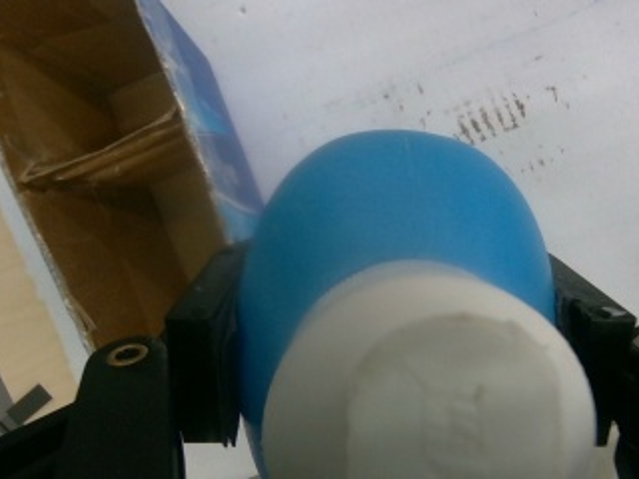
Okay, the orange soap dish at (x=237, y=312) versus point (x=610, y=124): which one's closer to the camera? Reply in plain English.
I can't tell, because I don't see any orange soap dish.
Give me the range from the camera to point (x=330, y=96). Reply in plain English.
I'd say 395 millimetres.
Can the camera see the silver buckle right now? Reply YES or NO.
NO
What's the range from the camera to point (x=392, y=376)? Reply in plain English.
Looks like 53 millimetres.
